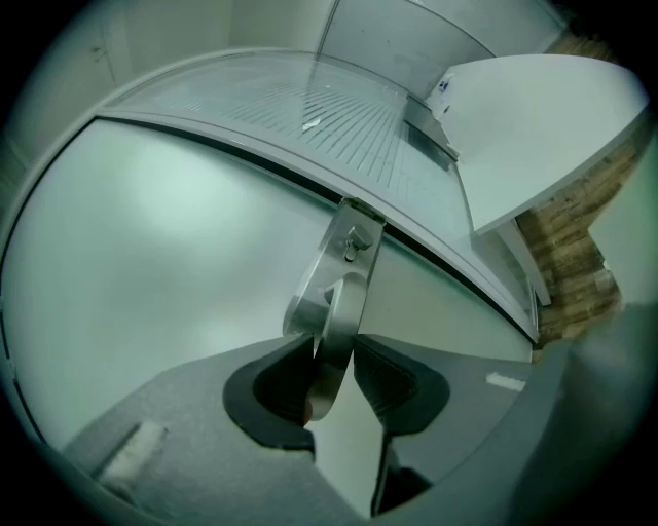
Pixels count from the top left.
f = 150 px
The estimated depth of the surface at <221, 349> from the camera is 11 cm.
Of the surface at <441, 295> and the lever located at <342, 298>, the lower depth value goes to the lever located at <342, 298>.
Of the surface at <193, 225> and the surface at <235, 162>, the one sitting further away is the surface at <235, 162>.
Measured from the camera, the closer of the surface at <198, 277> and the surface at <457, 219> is the surface at <198, 277>.
